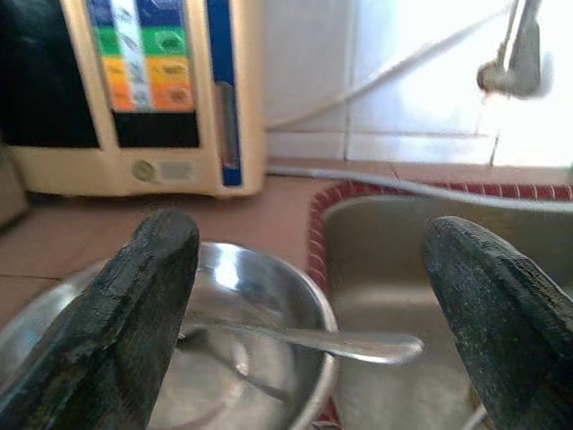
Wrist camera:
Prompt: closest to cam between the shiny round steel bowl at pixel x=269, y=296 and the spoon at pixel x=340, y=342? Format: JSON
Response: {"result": "spoon"}

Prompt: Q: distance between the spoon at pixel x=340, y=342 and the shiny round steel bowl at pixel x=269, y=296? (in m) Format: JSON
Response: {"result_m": 0.065}

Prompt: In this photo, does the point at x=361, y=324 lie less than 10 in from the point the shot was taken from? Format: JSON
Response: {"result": false}

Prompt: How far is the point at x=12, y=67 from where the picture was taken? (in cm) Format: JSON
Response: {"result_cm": 27.6}

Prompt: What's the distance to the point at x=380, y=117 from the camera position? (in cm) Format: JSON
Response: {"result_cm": 45.4}

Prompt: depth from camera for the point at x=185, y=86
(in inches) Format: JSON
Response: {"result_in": 11.0}

